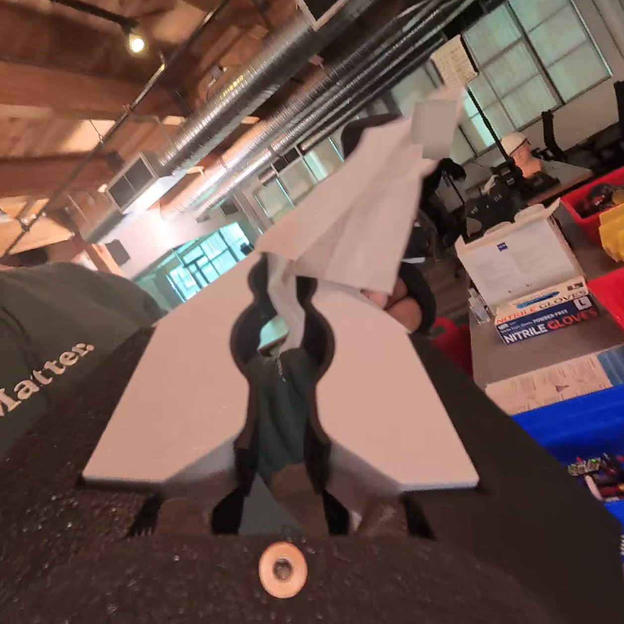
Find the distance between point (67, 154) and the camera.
about 409.3 cm
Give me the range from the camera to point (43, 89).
about 270.2 cm
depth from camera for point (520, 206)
about 140.9 cm
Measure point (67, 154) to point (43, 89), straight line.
about 156.7 cm
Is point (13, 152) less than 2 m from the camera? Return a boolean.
false
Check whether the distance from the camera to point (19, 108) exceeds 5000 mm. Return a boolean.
false
